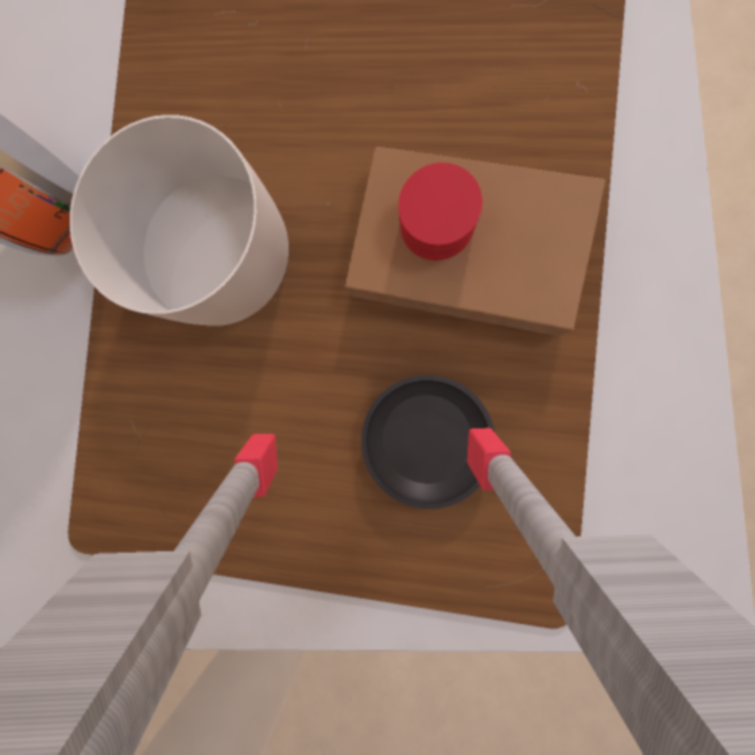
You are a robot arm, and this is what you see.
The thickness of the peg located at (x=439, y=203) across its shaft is 0.03 m.
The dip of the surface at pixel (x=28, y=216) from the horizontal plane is 85 degrees.
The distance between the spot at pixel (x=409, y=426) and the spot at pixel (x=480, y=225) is 0.10 m.
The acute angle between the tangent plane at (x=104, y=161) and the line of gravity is 0 degrees.
